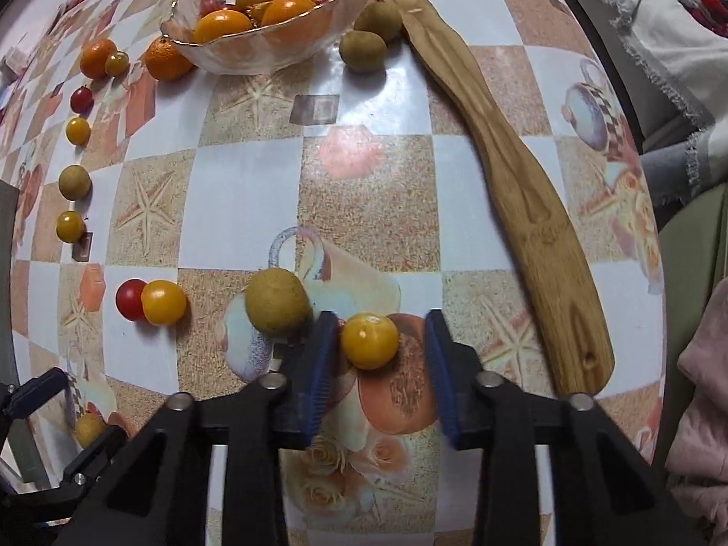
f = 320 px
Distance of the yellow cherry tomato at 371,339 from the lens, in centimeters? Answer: Roughly 10.9 centimeters.
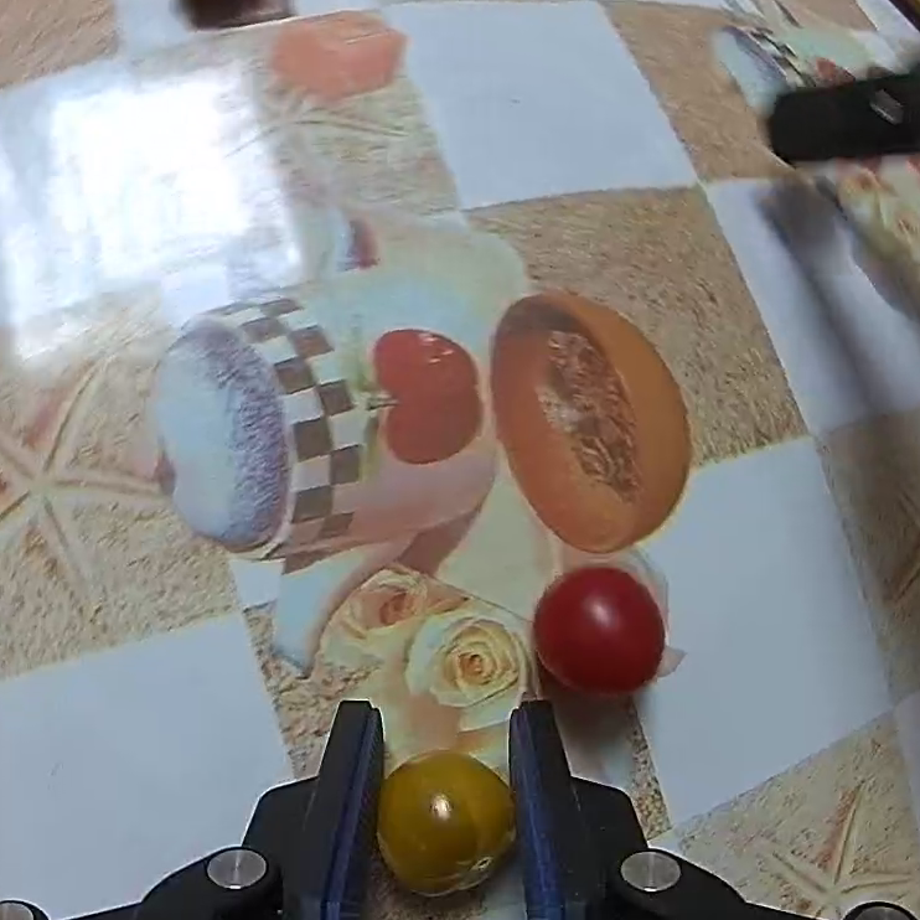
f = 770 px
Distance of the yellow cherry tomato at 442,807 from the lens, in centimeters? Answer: Roughly 10.7 centimeters.
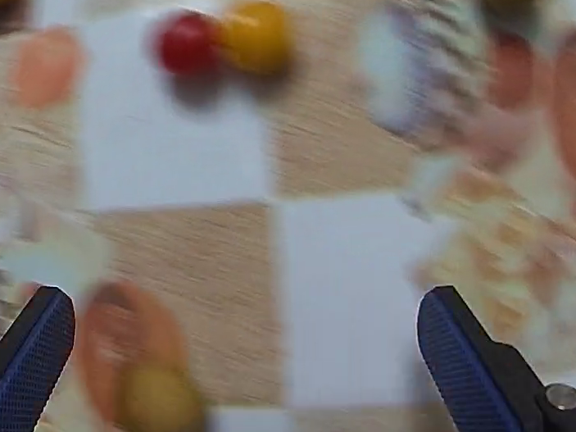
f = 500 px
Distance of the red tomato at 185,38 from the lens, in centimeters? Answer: Roughly 14.2 centimeters.
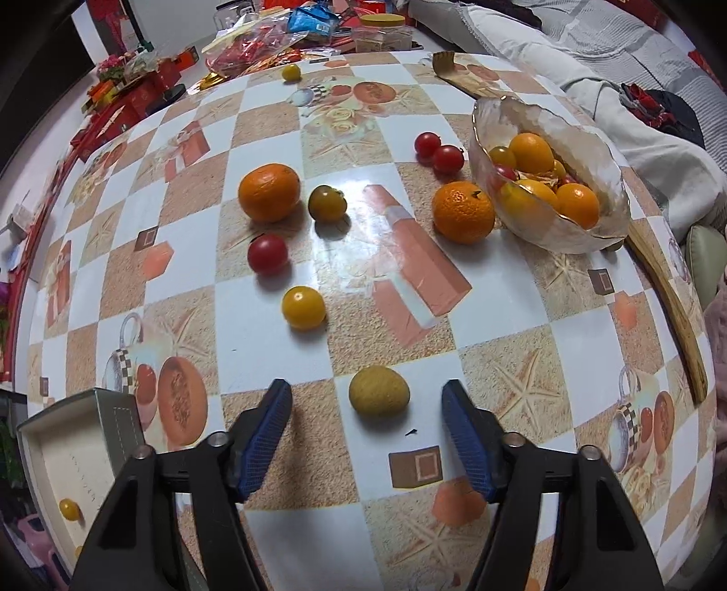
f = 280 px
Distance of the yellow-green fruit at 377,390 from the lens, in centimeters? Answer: Roughly 11.0 centimeters.
